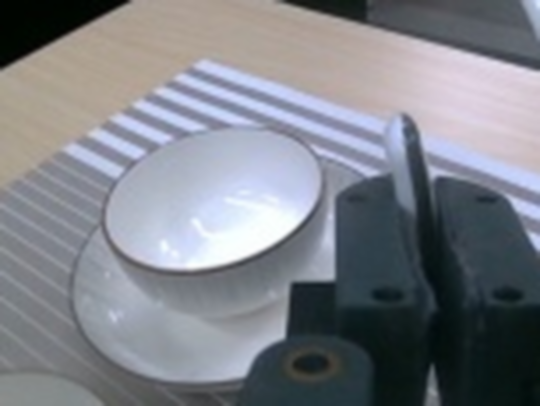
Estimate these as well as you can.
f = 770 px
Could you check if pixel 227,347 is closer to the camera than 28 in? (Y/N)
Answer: Y
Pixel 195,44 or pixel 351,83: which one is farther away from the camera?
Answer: pixel 195,44
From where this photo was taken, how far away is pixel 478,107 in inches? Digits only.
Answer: 21.5
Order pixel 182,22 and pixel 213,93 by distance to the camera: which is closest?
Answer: pixel 213,93
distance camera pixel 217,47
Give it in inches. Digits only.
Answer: 26.7
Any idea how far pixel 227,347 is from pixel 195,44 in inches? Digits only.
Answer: 14.4
